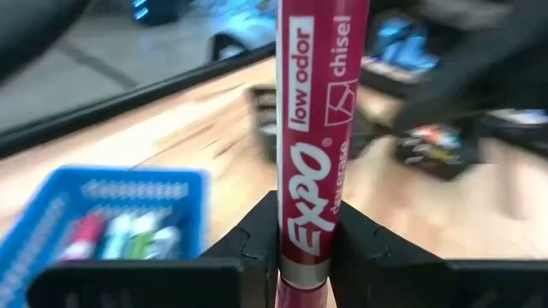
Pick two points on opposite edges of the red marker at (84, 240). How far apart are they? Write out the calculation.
Actual size ≈ 1.7 cm
Edge pixels: (74, 235), (95, 246)
Size in pixels = √((95 − 74)² + (246 − 235)²) = 24 px
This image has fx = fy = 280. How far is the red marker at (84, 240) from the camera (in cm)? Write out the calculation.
Distance = focal length × actual size / size in pixels = 280 × 1.7 / 24 = 19.8 cm
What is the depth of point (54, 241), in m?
0.196
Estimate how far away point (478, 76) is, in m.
0.104
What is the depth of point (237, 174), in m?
0.316
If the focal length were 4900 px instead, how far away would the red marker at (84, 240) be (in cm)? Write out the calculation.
Distance = focal length × actual size / size in pixels = 4900 × 1.7 / 24 = 347.1 cm
